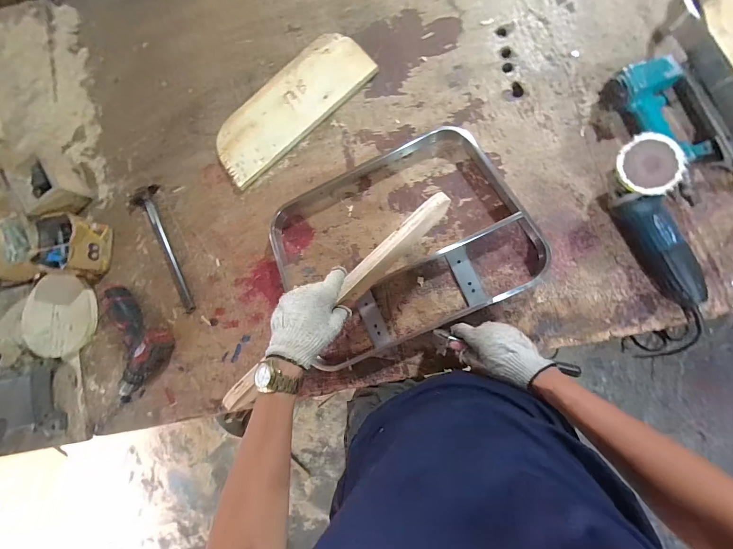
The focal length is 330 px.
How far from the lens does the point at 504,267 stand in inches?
24.14

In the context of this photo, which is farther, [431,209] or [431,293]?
[431,293]

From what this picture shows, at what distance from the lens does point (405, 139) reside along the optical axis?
2.159 ft

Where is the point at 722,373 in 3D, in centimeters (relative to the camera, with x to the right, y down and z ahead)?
(118.3, 32.8, 110.4)

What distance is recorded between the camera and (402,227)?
0.46 metres

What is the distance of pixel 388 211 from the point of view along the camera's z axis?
655 mm

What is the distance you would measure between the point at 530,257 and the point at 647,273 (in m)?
0.19

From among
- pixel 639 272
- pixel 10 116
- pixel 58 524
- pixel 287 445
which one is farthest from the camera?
pixel 58 524

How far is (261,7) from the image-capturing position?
28.35 inches

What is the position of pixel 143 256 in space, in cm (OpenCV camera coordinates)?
(-48.2, -3.8, 71.6)

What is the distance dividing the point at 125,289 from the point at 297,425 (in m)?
0.88

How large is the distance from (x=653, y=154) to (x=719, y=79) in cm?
19.8

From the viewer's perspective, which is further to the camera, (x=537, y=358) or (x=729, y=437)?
(x=729, y=437)

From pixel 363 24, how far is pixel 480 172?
0.39m

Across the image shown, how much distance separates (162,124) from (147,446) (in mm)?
1349

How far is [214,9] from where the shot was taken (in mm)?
740

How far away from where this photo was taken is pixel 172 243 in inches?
27.92

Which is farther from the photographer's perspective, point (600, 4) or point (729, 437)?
point (729, 437)

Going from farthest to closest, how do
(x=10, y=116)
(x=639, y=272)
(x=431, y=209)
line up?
(x=10, y=116), (x=639, y=272), (x=431, y=209)

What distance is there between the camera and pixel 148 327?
69.1cm

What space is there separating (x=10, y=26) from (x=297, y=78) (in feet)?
2.41

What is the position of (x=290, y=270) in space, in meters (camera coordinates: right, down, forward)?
(-0.151, -0.007, 0.659)

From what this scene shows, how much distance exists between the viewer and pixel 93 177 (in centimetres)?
73.8
